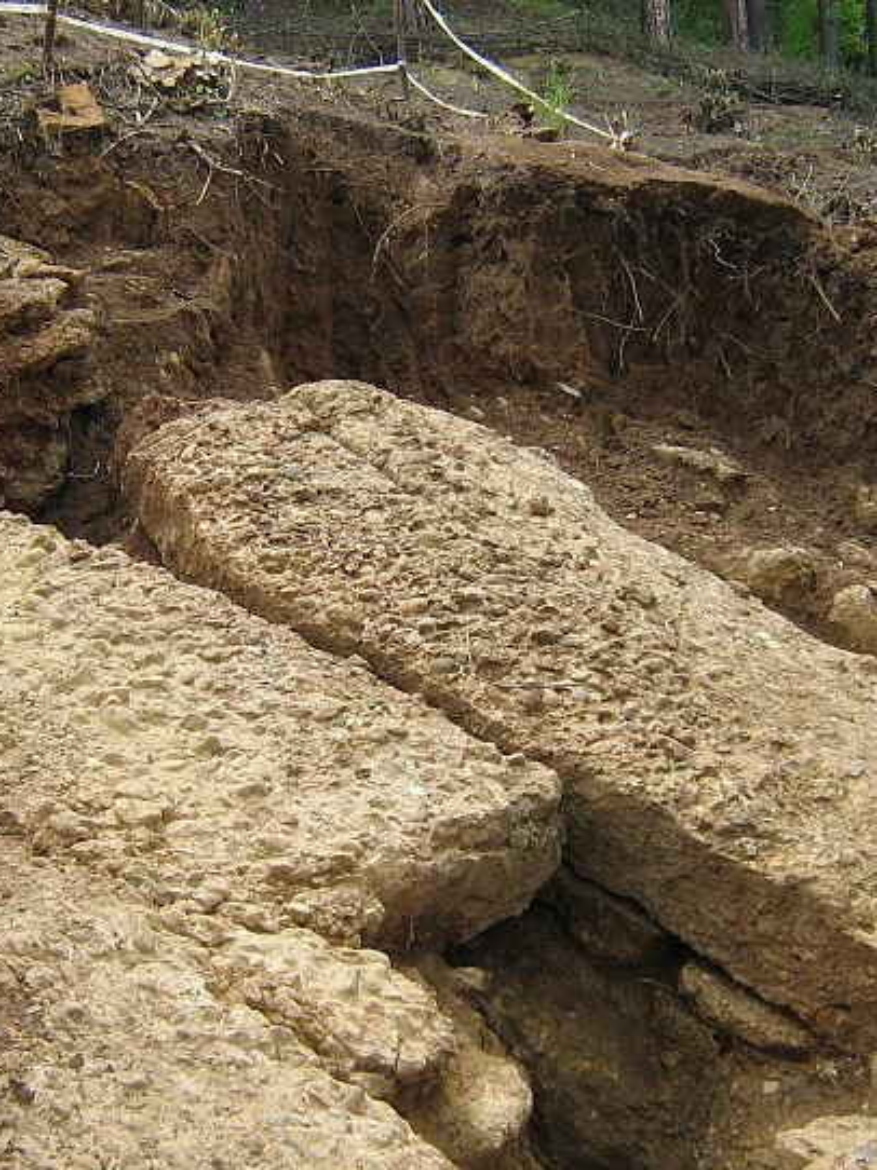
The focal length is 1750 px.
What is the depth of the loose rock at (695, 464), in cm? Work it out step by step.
Edges: (654, 443), (747, 480)
True span ≈ 31.4 cm
Apparent span = √((747 - 654)² + (480 - 443)²) = 100 px
Distance = focal length · true span / apparent span = 1750 · 31.4 / 100 = 549.5 cm
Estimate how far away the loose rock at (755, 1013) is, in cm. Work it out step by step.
Edges: (677, 972), (808, 1055)
True span ≈ 29.6 cm
Apparent span = √((808 - 677)² + (1055 - 972)²) = 155 px
Distance = focal length · true span / apparent span = 1750 · 29.6 / 155 = 334.2 cm
